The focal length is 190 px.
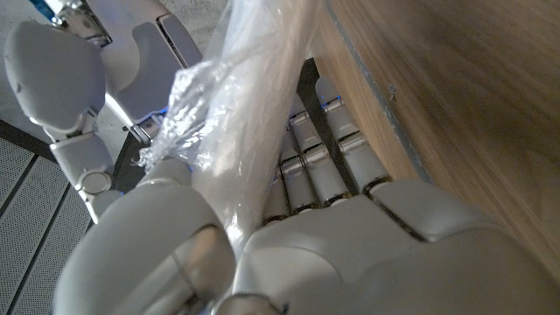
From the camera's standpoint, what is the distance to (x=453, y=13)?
0.15 metres

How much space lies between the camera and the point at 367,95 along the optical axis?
33.1 cm

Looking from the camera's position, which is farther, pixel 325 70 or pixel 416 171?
pixel 325 70

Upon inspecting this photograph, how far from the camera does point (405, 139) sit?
9.61 inches

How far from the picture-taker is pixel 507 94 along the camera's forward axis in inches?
4.90

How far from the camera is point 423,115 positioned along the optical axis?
0.673 feet

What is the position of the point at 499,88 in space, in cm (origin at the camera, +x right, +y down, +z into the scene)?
(14.7, -4.5, 12.8)

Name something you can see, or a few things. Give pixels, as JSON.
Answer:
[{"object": "roll", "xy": [262, 114]}]

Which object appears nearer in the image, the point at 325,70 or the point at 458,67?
the point at 458,67

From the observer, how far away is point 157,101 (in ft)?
0.53

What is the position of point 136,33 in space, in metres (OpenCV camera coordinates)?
(-0.109, -0.093, 0.152)

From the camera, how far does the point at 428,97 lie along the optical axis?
7.56 inches

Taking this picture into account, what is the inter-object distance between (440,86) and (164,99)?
0.799ft

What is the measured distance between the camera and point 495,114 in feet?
0.44

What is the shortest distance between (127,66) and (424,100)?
26.9 cm

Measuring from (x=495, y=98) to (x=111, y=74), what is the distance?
0.27 meters

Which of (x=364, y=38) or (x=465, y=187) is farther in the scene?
(x=364, y=38)

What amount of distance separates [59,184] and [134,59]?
1.51 metres
